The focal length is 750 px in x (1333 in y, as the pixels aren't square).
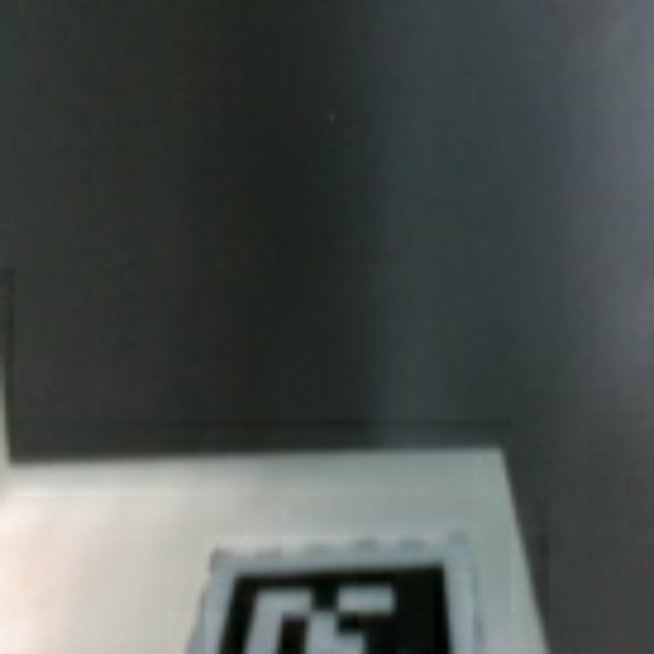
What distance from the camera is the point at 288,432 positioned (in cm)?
14.0

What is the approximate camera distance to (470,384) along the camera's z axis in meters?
0.136

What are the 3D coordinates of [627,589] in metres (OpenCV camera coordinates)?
(0.058, 0.029, 0.142)

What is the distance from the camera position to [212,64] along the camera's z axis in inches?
5.09

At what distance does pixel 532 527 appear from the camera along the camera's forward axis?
14.1 centimetres

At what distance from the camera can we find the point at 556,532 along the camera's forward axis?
140mm

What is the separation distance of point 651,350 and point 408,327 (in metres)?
0.045

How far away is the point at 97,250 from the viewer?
5.38 inches

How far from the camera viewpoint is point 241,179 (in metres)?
0.133

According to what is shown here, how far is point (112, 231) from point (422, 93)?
55 millimetres

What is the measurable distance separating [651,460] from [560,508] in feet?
0.058

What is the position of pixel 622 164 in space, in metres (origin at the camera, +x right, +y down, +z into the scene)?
(0.052, -0.016, 0.128)

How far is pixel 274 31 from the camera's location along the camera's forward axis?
128 mm

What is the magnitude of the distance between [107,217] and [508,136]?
70 mm

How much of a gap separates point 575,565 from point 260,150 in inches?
2.91

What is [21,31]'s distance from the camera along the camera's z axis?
13.1cm

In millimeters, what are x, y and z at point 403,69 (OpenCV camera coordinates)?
(13, -25, 127)

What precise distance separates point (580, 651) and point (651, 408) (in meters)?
0.031
